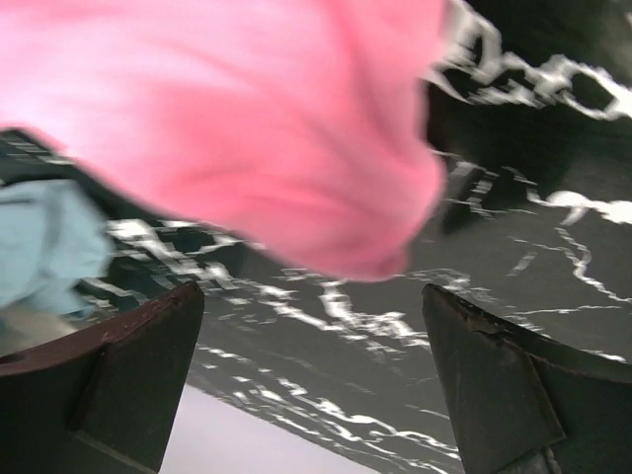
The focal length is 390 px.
### Say whether pixel <375, 219> is located less than 0.058 m from the camera that shot this. Yes or no?
No

### Tell me if pixel <506, 270> is nearer to the camera than 0.088 m. Yes or no?
No

### For this image, determine the depth of pixel <199, 194>.
0.143 m

### Find which of pixel <286, 401> and pixel <432, 117> lies farther from the camera.
Pixel <286, 401>

### Tell me how far into the scene pixel <421, 180> sits, measured from the camera.
0.125 m

### For this image, determine the depth of pixel <365, 164>.
0.126 m

